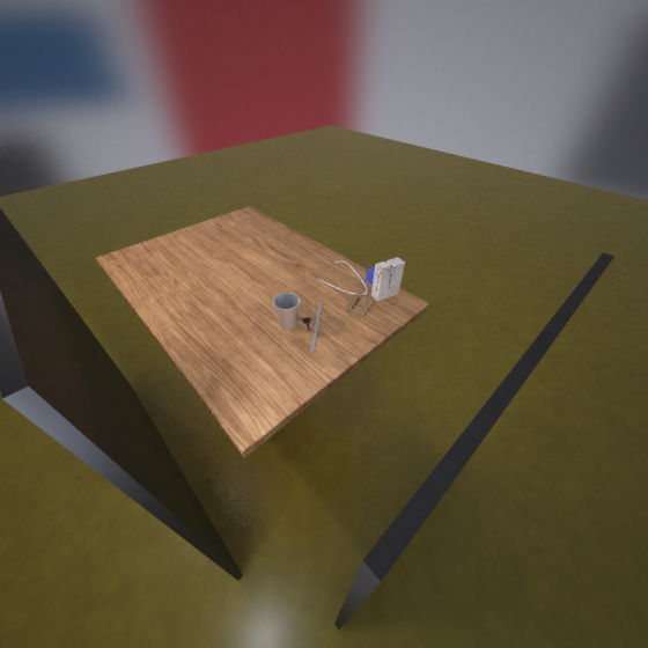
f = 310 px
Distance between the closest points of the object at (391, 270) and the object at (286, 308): 0.259 meters
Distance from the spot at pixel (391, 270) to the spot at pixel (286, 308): 0.341 meters
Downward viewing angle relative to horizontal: 44°
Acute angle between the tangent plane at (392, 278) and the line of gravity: 0°
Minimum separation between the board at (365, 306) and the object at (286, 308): 0.149 meters
